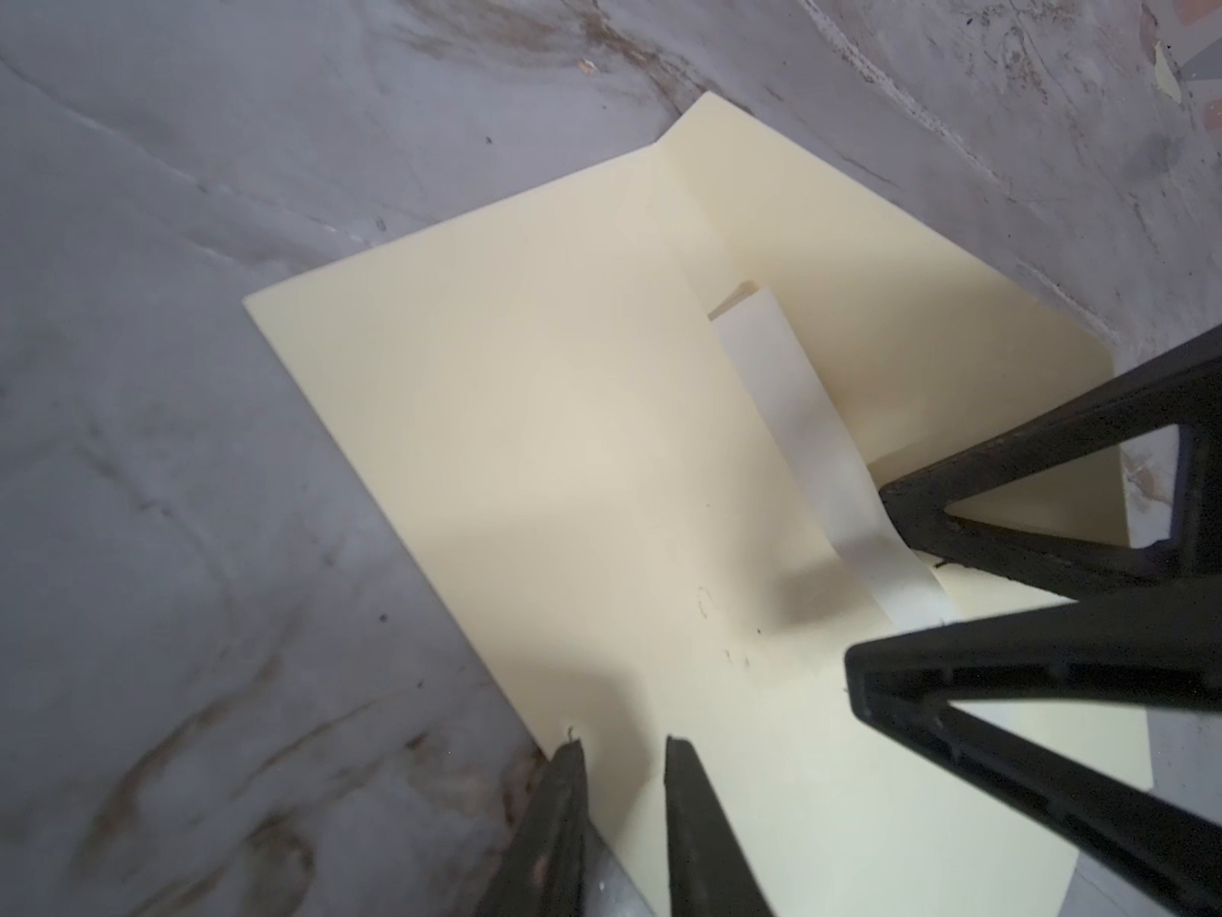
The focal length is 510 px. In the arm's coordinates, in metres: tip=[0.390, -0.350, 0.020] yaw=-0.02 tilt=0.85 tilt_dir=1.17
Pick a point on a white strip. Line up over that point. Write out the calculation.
White strip: at (798, 413)
Where the gripper would land: (605, 772)
Offset right in the picture ≈ 0.052 m
Offset up in the picture ≈ 0.078 m
Picture right, in the arm's axes = (cos(yaw), sin(yaw)) = (cos(-0.02), sin(-0.02)) = (1.000, -0.020)
Picture up, in the arm's axes = (-sin(yaw), cos(yaw)) = (0.020, 1.000)
Move = offset right × picture right + offset up × picture up = 0.052 × (1.000, -0.020) + 0.078 × (0.020, 1.000) = (0.054, 0.077) m
Goal = tip + move = (0.390, -0.350) + (0.054, 0.077) = (0.444, -0.273) m
Distance to move = √(0.054² + 0.077²) = 0.094 m
Lined up before moving (within 0.02 m)? 0.094 ≥ 0.02, so no
